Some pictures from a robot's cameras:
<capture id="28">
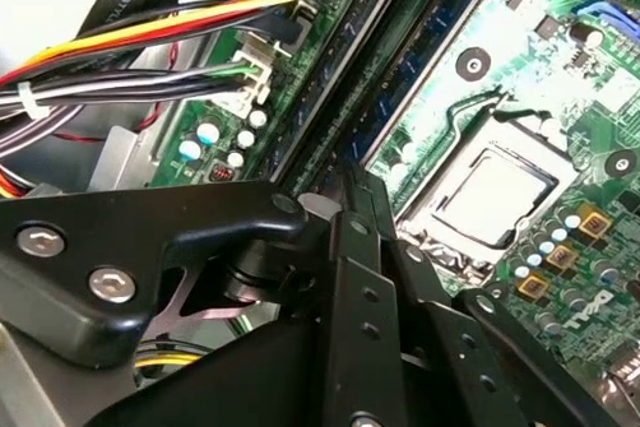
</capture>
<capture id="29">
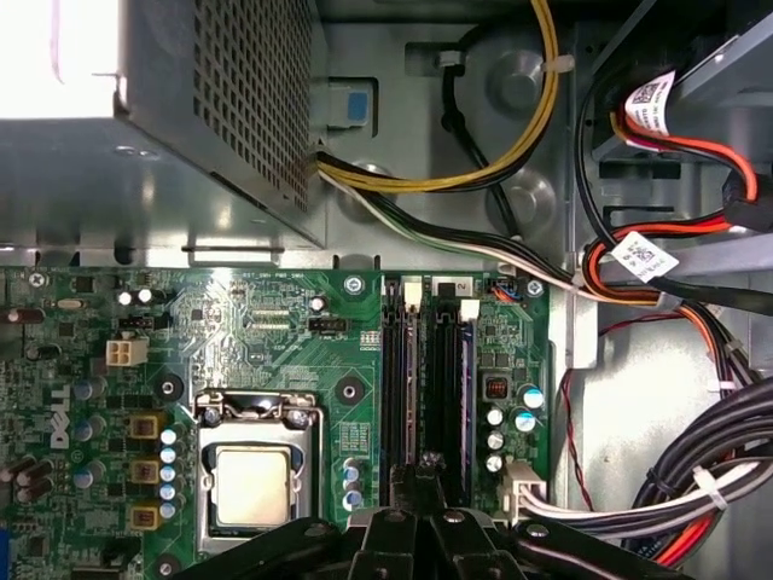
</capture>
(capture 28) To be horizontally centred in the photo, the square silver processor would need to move left.
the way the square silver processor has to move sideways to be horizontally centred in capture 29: right.
